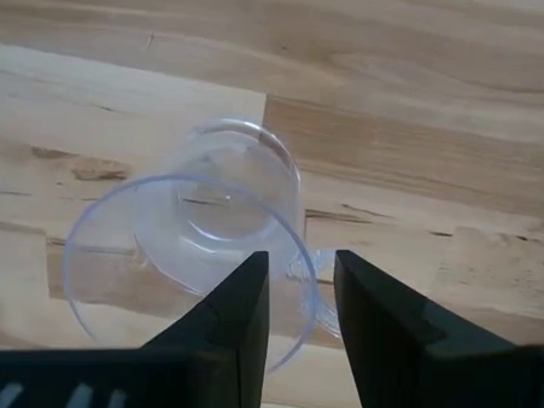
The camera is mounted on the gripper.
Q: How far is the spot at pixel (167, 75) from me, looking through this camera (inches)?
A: 6.6 in
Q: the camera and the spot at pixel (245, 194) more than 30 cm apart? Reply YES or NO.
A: NO
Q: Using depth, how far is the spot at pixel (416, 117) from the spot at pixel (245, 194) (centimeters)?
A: 8.4 cm
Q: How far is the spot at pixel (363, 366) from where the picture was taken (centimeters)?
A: 8.3 cm
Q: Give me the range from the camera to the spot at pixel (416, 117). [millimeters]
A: 171 mm
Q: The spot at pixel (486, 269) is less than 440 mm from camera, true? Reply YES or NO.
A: YES
